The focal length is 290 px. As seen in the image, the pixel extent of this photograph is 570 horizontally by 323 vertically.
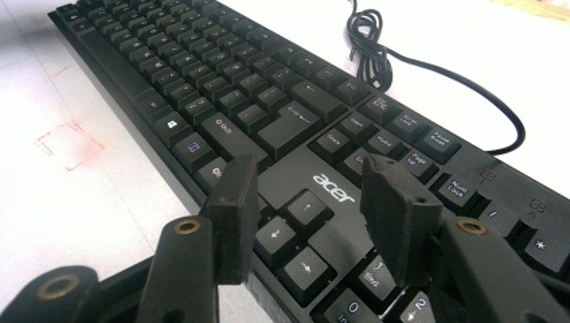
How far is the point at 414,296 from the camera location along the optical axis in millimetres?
108

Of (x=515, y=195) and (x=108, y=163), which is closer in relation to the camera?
(x=515, y=195)

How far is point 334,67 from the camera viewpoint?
0.194 m

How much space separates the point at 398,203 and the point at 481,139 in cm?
14.9

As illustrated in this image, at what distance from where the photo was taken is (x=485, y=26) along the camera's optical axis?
10.97 inches

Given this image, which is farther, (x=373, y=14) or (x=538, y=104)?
(x=373, y=14)

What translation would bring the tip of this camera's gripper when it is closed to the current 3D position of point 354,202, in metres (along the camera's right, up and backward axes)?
(0.024, -0.013, -0.024)

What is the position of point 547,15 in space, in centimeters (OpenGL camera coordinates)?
(26.4, 14.6, -29.3)

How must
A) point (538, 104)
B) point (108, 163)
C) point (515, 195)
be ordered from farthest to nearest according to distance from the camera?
point (538, 104), point (108, 163), point (515, 195)

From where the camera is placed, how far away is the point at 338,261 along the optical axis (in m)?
0.120

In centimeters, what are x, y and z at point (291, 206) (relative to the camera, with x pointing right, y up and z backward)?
(0.3, -2.1, -13.3)

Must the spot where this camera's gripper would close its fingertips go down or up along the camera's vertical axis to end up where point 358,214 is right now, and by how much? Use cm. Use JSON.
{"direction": "down", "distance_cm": 1.8}

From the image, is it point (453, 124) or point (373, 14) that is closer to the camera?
point (453, 124)

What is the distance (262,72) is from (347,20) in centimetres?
14.0

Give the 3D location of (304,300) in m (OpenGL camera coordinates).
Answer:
(0.008, -0.053, -0.111)

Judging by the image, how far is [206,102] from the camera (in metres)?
0.177

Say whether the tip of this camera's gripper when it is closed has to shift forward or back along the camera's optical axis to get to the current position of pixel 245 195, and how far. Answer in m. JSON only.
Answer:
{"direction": "back", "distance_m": 0.036}

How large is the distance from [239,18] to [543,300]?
0.838ft

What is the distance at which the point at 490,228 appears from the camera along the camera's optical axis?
0.066 metres

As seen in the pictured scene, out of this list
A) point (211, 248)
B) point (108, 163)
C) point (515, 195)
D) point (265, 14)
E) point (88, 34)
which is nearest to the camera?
point (211, 248)

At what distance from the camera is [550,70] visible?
232 mm

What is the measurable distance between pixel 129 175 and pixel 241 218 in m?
0.126

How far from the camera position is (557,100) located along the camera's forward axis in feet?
0.685

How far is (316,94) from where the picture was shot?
17.7 centimetres

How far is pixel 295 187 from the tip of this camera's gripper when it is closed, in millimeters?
31

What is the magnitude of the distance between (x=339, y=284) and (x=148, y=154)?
0.134 meters

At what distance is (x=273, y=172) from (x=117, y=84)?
134 mm
